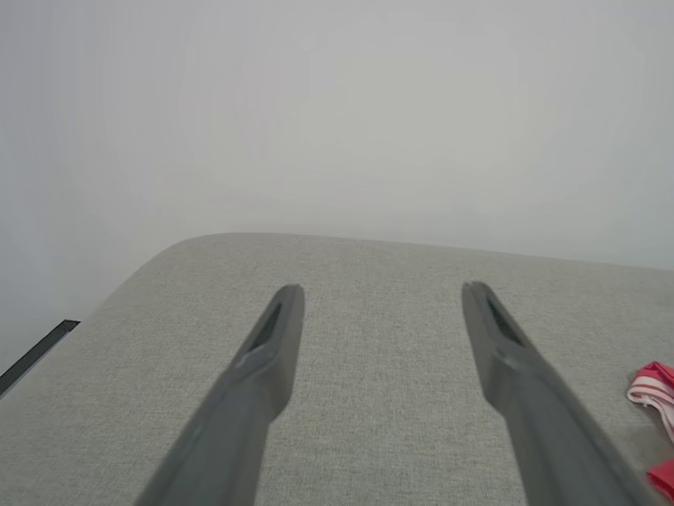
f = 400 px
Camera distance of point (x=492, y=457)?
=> 23.5 centimetres
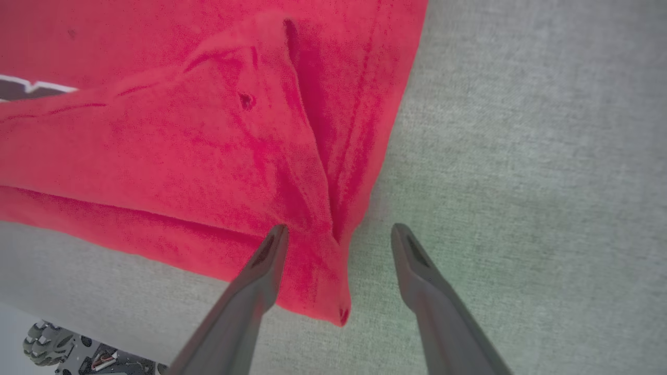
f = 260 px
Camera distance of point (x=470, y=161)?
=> 10.5 centimetres
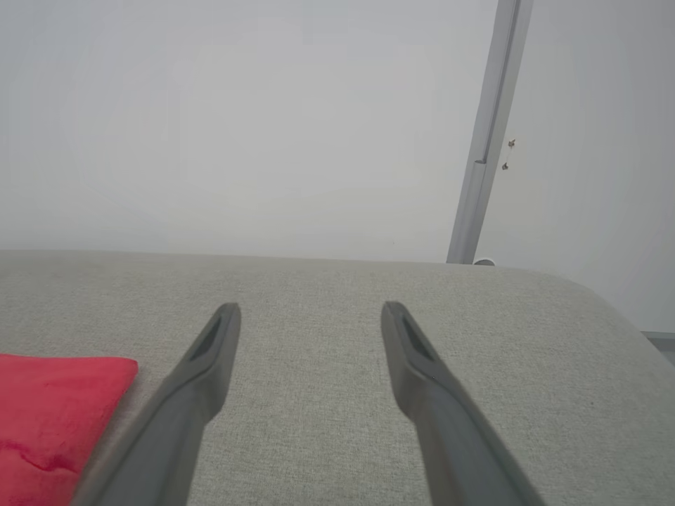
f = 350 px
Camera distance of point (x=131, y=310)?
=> 34.7 centimetres
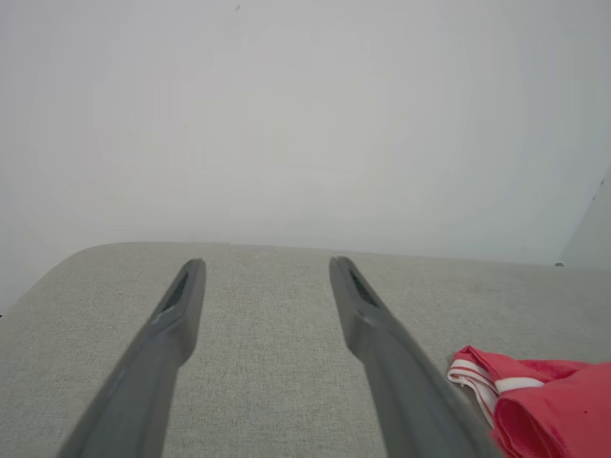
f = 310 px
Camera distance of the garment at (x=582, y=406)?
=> 20.9 centimetres
